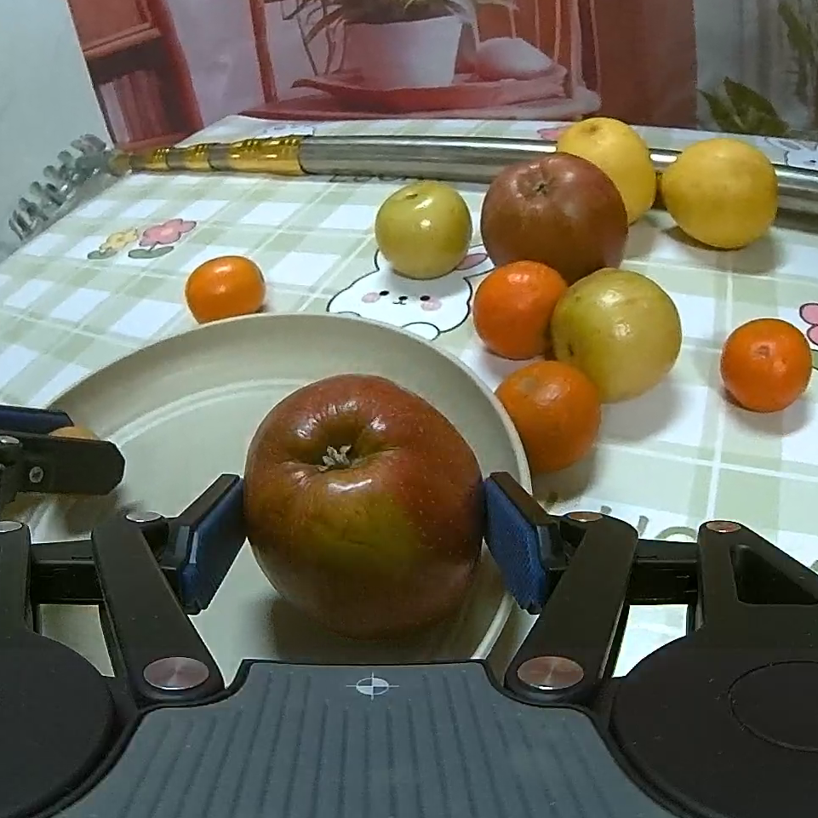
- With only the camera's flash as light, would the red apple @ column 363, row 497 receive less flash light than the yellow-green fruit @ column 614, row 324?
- No
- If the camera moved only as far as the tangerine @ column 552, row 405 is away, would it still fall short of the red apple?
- No
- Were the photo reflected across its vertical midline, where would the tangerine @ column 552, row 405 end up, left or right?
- Left
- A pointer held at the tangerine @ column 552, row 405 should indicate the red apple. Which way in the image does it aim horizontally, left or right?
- Left
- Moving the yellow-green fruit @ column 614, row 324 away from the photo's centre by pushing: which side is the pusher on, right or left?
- Left
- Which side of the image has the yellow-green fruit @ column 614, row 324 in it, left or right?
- Right
